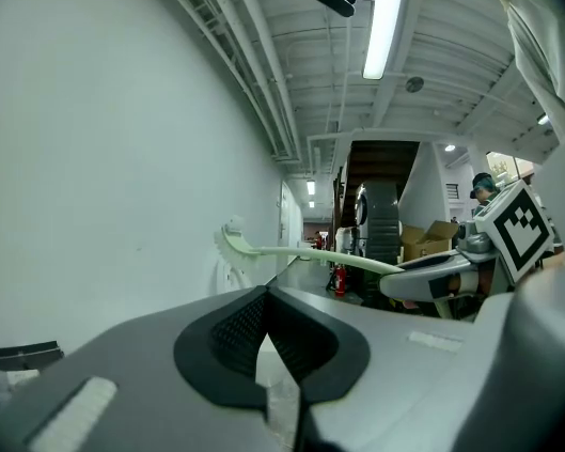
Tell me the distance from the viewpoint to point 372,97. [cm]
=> 158.5 cm
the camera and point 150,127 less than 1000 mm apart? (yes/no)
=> Yes
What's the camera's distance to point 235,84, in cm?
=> 120.6 cm
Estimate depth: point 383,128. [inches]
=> 73.5 in
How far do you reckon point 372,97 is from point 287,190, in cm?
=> 246.7 cm
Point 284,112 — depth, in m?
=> 1.583 m
